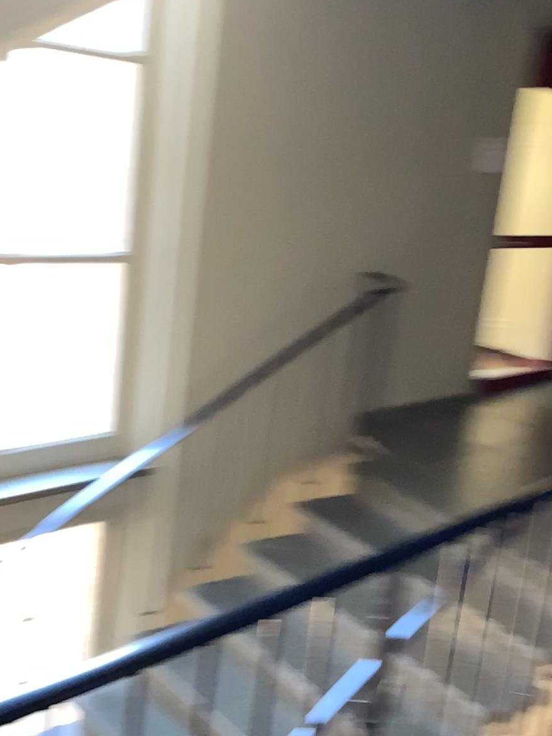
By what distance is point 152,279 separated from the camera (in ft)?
15.5

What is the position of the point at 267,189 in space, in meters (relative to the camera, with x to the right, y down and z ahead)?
(-0.04, -0.84, 4.80)

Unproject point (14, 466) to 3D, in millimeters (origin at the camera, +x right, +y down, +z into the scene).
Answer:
(-1143, 430, 4435)

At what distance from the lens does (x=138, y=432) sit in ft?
16.0

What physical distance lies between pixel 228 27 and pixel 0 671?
3.08 metres

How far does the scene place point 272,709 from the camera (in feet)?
13.8

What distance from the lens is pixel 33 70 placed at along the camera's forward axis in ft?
13.3

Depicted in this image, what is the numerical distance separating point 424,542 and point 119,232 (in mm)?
1991

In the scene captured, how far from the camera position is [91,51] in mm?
4214

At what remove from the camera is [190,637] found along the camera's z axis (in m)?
4.62

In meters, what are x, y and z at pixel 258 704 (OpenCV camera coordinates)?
(-0.08, 1.41, 4.26)

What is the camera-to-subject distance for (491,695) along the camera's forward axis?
379 cm

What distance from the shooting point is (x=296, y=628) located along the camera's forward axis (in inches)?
178

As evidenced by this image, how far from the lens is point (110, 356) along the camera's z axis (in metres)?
4.71
